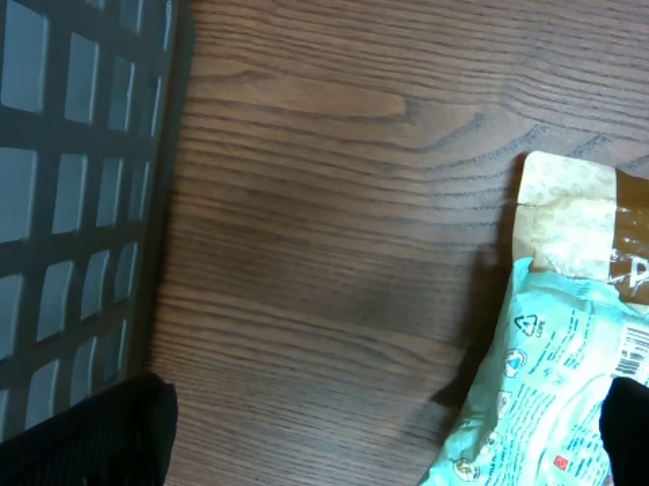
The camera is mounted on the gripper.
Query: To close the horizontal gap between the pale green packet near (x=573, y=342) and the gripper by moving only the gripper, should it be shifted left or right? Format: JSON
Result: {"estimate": "right"}
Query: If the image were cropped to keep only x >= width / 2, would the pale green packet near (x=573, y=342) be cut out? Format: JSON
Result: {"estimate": "no"}
